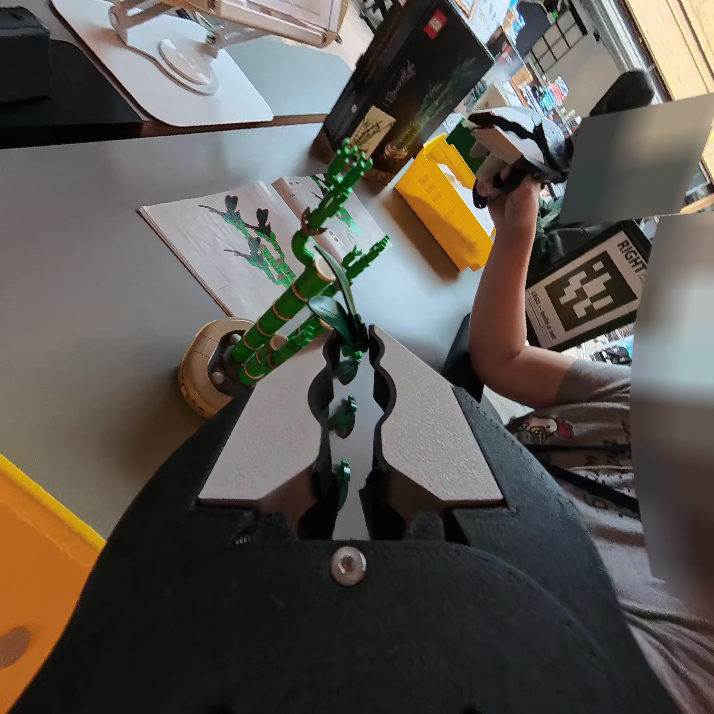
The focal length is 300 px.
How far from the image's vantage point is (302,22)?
365mm

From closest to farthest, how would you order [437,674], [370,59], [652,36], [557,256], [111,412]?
[437,674], [111,412], [370,59], [557,256], [652,36]

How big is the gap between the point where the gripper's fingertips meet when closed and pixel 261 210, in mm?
335

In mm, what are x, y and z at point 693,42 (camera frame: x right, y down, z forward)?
(4679, -4368, 4167)

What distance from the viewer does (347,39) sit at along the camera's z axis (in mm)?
2843

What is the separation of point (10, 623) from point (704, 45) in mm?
7769

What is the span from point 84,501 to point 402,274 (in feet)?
1.758

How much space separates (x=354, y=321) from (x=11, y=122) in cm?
37.9

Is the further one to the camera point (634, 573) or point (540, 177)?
point (540, 177)

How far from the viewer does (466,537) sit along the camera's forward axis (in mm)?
58

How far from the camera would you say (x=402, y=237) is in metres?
0.642

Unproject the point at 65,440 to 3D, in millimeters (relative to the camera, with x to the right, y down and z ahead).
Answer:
(-207, 59, 213)

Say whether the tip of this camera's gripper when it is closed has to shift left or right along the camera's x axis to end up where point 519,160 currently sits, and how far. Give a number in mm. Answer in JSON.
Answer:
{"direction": "right", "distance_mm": 187}

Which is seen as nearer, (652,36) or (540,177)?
(540,177)

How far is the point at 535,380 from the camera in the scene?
521 mm

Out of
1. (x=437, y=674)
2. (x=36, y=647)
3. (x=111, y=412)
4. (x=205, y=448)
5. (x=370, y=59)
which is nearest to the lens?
(x=437, y=674)

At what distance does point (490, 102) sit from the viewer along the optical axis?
820 mm

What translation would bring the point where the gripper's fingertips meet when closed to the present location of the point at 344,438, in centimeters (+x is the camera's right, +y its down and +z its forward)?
(-1.4, 11.2, 20.8)

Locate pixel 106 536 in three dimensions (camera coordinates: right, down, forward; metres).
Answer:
(-0.174, 0.125, 0.208)

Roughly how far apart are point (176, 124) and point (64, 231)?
211 mm

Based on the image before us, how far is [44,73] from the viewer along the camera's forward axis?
0.271 m

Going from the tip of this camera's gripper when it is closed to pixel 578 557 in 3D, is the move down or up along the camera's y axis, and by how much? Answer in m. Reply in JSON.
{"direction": "down", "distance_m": 0.051}

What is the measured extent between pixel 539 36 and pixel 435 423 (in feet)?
23.631

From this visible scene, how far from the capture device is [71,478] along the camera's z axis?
20.8 cm

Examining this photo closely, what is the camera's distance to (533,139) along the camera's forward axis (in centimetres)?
37.6

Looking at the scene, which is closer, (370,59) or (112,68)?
(112,68)

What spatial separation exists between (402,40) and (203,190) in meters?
0.346
